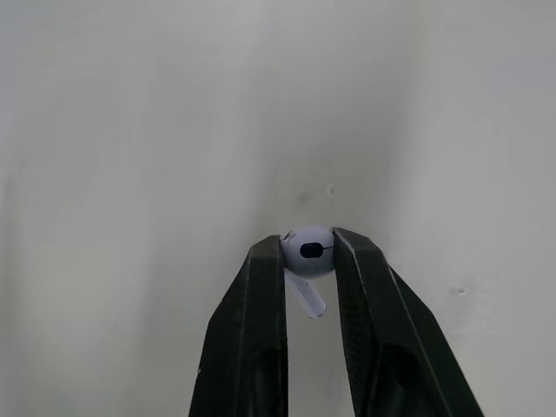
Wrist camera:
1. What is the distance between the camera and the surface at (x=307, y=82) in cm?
Roughly 10.5 centimeters from the viewpoint.
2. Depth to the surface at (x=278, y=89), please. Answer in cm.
Close to 10.6 centimeters.
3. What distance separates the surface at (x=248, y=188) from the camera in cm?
11.3 centimeters.
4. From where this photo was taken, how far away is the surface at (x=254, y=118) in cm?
Looks like 10.8 centimeters.
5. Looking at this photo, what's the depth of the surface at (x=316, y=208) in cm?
11.5 centimeters from the camera.
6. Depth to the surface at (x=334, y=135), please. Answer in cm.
It's roughly 10.9 centimeters from the lens.
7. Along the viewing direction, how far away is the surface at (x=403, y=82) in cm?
It's about 10.6 centimeters away.
